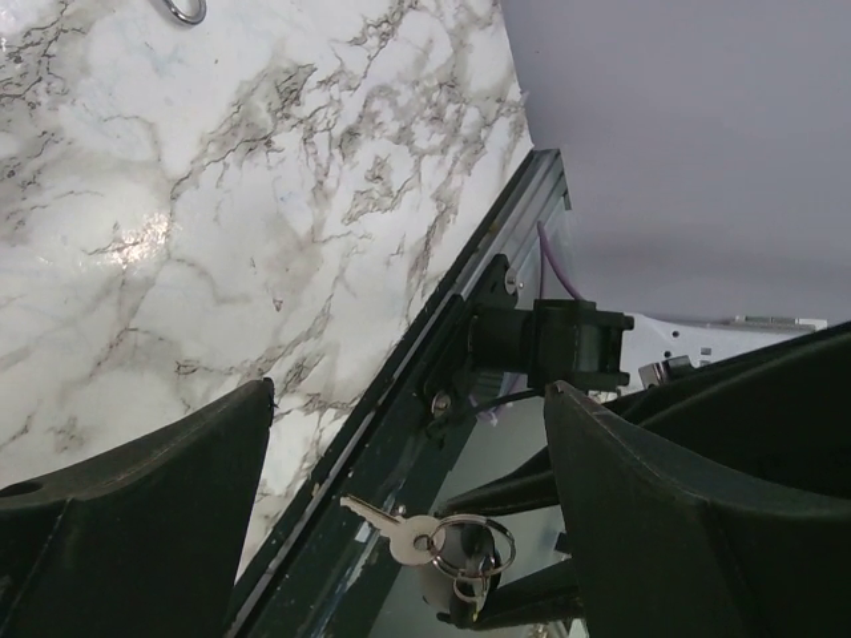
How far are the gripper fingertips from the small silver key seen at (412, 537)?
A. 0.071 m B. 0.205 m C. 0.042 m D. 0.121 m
C
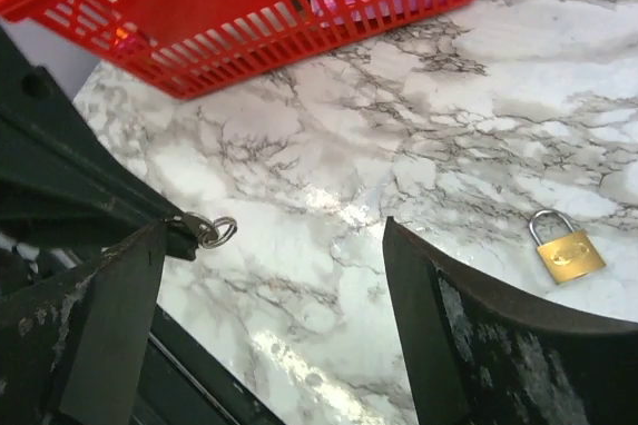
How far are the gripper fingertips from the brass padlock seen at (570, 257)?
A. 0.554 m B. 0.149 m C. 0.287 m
C
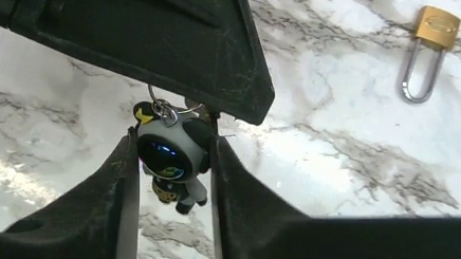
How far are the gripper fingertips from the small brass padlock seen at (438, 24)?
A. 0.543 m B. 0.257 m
B
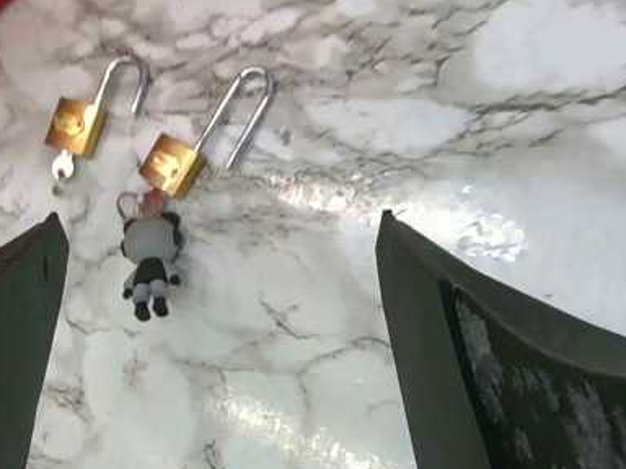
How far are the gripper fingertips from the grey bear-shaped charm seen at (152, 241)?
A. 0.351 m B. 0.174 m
B
